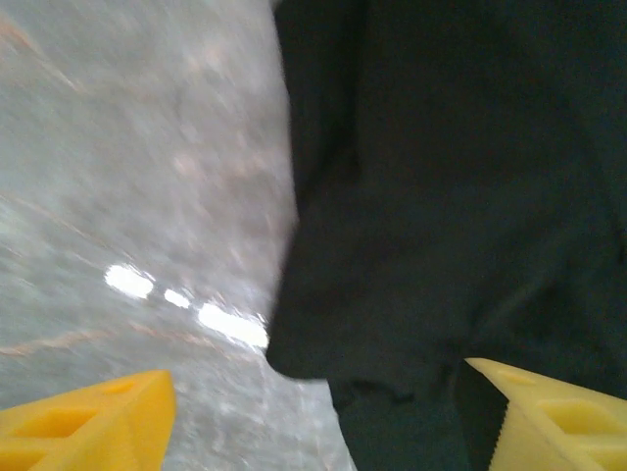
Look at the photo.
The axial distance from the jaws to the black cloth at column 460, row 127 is ten centimetres.
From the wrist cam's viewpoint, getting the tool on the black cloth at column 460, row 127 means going up.
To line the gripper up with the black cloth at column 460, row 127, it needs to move six centimetres to the right.
